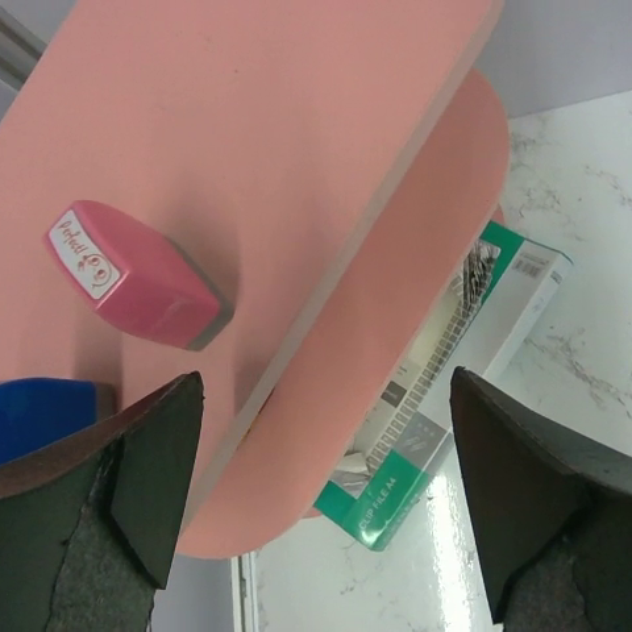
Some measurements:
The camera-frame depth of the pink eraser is 14.0cm.
